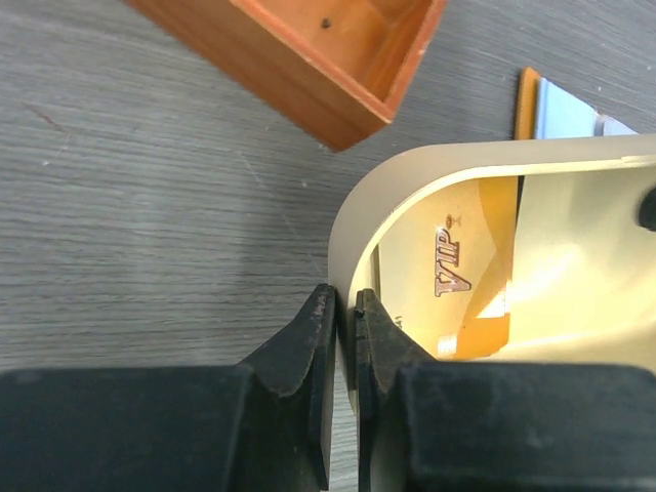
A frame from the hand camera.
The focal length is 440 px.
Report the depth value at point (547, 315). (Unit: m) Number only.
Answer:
0.197
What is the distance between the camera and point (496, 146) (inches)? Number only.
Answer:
5.5
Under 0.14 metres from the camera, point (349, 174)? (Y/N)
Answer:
N
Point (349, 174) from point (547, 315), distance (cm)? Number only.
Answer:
11.9
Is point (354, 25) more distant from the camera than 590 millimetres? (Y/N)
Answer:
N
